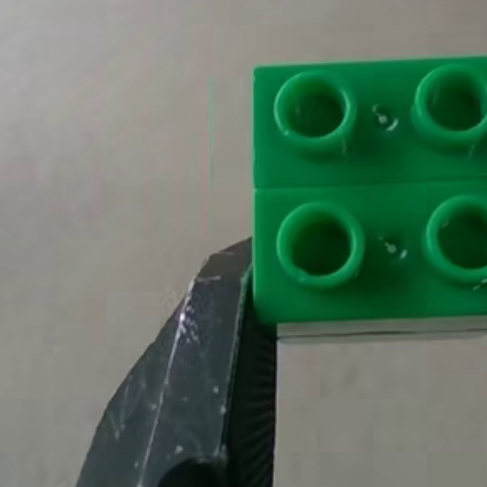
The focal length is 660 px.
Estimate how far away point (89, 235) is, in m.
0.190
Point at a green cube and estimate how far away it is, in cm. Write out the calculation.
Position in the image: (392, 195)
Opposite edges: (388, 63), (395, 318)
Size in pixels = √((395 - 388)² + (318 - 63)²) = 255 px
True size ≈ 3.4 cm
Distance = focal length × true size / size in pixels = 660 × 3.4 / 255 = 8.8 cm
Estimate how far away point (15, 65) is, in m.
0.224
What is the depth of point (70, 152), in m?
0.206
